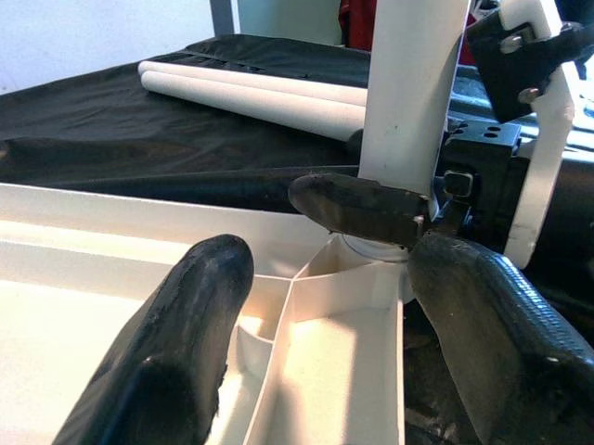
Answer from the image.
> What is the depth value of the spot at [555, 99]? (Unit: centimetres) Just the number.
12.3
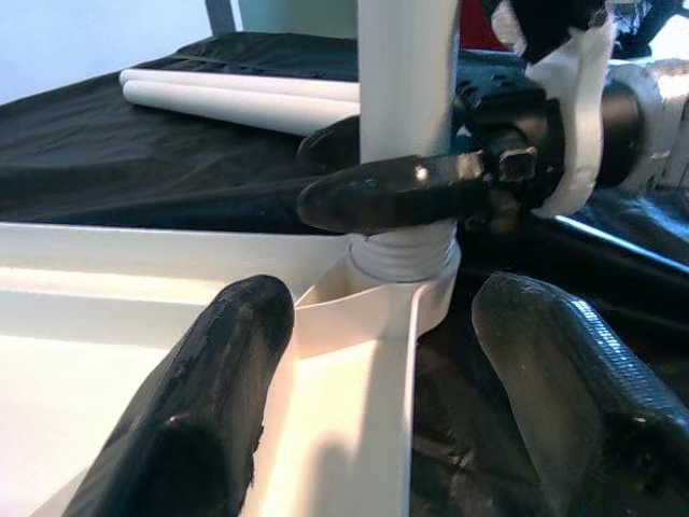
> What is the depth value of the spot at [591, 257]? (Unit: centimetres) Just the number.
22.1
